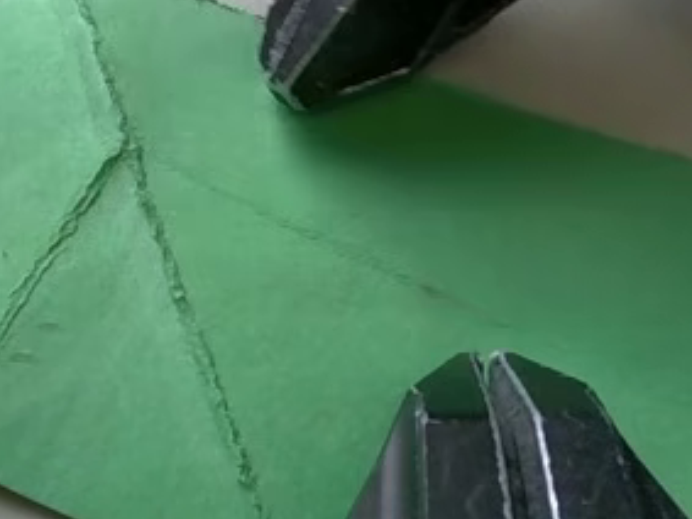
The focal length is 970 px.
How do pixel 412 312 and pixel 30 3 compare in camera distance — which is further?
pixel 30 3

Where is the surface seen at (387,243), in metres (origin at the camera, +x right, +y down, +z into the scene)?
(0.005, -0.002, 0.111)

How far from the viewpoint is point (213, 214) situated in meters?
0.11

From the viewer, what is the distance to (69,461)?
94 mm

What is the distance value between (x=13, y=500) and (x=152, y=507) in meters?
0.01

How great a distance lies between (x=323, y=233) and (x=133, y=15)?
43 mm

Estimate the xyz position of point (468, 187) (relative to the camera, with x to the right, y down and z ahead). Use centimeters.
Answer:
(1.5, -0.9, 11.8)

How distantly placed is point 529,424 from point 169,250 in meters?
0.05

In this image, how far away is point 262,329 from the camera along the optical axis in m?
0.10

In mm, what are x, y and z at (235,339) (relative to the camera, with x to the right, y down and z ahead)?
(-11, 8, 102)

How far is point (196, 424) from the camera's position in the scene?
96 millimetres

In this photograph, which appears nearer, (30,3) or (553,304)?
(553,304)

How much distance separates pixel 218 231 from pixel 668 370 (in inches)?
2.06

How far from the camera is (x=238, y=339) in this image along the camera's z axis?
0.334 feet

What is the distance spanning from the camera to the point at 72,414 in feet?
0.31

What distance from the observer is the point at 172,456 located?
0.09 m

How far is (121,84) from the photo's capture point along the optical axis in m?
0.12

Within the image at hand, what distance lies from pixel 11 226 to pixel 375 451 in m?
0.05

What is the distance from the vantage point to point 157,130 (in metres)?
0.12

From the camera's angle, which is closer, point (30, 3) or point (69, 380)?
point (69, 380)

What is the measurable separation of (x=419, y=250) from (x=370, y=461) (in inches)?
1.05
